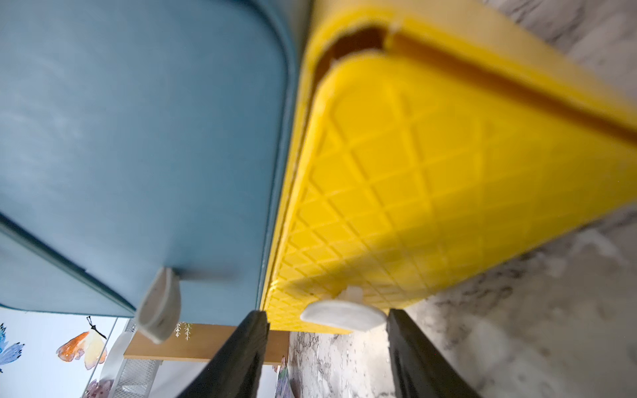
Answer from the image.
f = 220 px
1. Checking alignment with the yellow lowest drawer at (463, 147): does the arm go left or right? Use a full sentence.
In the photo, the yellow lowest drawer at (463, 147) is found to the right of the gripper.
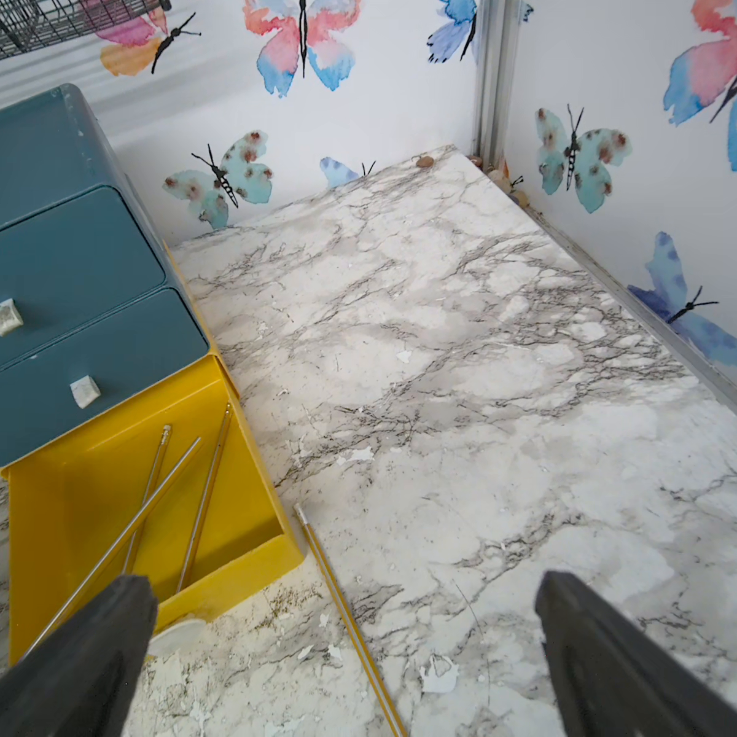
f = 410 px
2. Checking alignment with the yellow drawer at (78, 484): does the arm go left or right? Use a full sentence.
In the photo, the yellow drawer at (78, 484) is found to the left of the gripper.
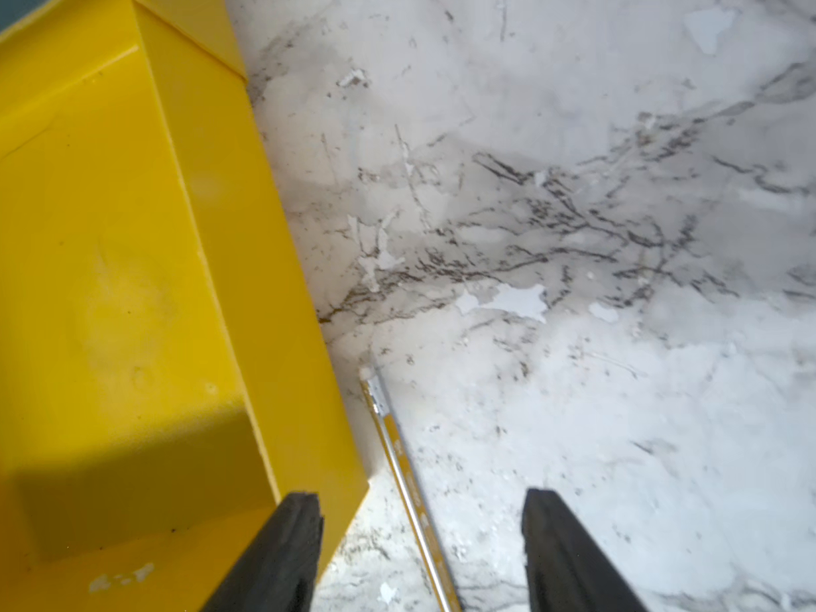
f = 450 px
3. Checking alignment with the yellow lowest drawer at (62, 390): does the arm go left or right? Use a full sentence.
In the photo, the yellow lowest drawer at (62, 390) is found to the left of the gripper.
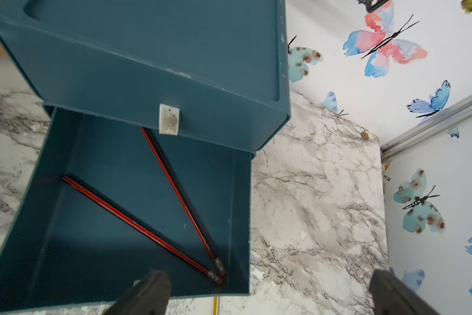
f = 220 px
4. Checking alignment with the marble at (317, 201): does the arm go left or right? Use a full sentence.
In the photo, the marble at (317, 201) is found to the right of the gripper.
